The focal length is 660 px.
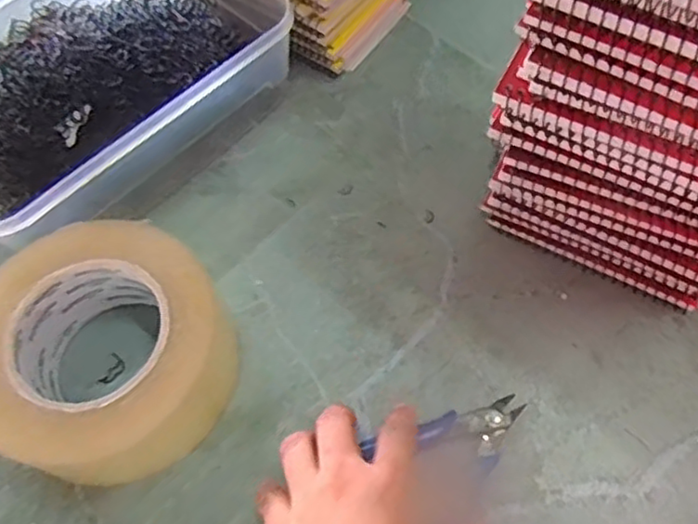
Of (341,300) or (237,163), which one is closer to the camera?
(341,300)

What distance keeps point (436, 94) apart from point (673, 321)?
219mm

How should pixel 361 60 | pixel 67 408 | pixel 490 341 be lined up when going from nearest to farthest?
pixel 67 408, pixel 490 341, pixel 361 60

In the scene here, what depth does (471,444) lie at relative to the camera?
1.115ft

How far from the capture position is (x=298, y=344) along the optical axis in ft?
1.253

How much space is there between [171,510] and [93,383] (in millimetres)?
89

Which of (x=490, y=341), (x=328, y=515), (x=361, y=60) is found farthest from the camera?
(x=361, y=60)

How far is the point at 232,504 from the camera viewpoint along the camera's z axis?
1.110 feet

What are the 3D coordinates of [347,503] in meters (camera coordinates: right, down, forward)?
(0.000, 0.096, 0.261)

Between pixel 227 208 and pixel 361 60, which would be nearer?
pixel 227 208

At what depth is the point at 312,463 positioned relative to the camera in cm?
29.7

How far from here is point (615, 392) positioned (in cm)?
35.0

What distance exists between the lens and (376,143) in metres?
0.444

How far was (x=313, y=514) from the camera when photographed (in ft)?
0.872

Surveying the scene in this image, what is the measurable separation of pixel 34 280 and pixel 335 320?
0.161 m

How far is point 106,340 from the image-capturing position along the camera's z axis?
0.400m

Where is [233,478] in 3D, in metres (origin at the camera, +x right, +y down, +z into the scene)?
(-0.059, 0.112, 0.345)

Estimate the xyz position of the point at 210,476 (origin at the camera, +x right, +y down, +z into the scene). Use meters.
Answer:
(-0.071, 0.111, 0.345)

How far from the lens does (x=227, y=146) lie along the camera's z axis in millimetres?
465

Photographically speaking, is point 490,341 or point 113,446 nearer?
point 113,446

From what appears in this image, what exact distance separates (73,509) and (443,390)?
7.99 inches

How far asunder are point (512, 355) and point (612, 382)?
5.7cm

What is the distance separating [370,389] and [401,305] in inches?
2.12
